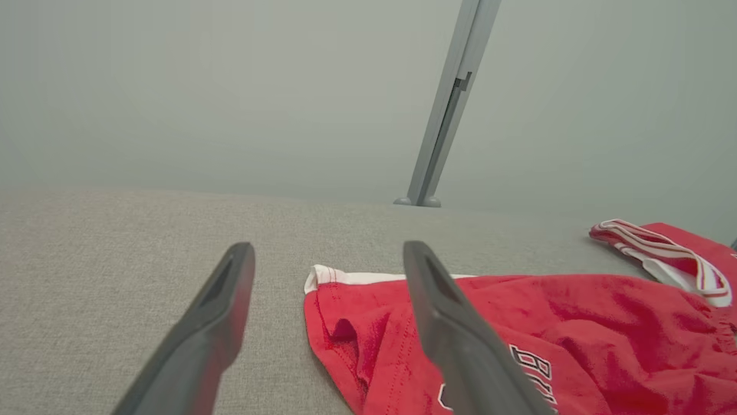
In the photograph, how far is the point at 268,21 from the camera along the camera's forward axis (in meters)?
0.598

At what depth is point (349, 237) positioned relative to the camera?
38.3 centimetres

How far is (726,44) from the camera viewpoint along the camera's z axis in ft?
2.616

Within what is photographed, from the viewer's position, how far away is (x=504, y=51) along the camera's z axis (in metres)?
0.717

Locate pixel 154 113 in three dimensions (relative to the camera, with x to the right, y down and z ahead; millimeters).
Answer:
(-369, -162, 622)

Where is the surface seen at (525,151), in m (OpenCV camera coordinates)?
(0.334, -0.119, 0.835)

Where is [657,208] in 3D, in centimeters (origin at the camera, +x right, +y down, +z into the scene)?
(73.5, 0.3, 99.6)

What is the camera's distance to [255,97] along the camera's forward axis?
650 millimetres

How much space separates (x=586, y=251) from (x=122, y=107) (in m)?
0.726

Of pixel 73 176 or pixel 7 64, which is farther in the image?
pixel 73 176

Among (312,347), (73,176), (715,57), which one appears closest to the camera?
(312,347)

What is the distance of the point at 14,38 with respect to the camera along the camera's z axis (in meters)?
0.520

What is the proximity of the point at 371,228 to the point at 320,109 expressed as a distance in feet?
1.156

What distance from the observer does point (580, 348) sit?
0.235 metres

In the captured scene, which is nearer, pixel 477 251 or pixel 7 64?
pixel 477 251

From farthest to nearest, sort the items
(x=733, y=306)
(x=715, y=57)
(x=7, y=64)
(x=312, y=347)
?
(x=715, y=57) → (x=7, y=64) → (x=733, y=306) → (x=312, y=347)

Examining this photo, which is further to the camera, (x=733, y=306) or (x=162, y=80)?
(x=162, y=80)

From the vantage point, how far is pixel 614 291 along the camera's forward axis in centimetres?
28.4

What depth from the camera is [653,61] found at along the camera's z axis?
2.575ft

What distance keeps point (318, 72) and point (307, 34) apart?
0.207 feet

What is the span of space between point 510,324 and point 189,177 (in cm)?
62.3

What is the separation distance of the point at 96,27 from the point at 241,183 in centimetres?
33.6

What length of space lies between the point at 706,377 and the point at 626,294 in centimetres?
6.6
